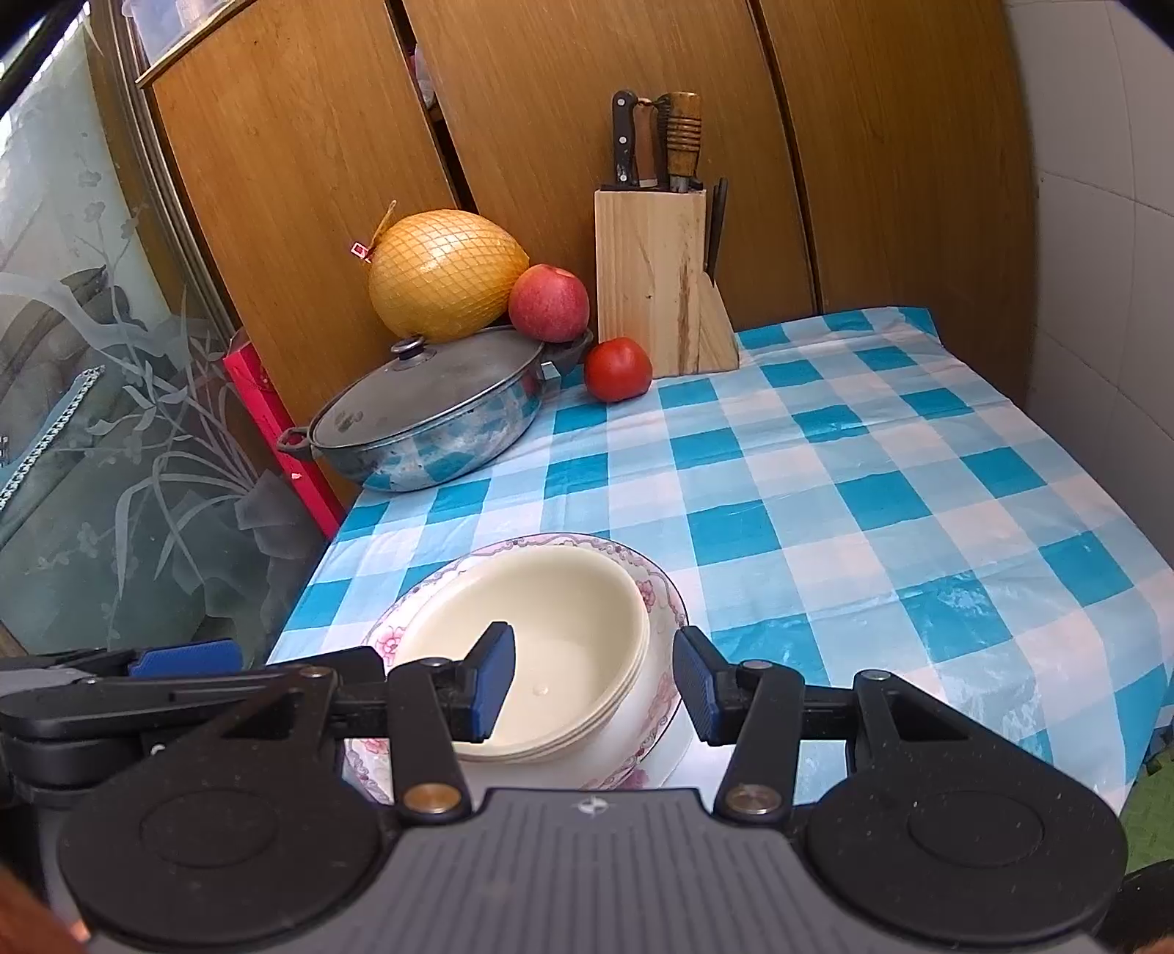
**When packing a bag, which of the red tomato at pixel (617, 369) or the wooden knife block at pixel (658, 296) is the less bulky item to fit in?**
the red tomato

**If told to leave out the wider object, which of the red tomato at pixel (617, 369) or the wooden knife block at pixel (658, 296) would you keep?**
the red tomato

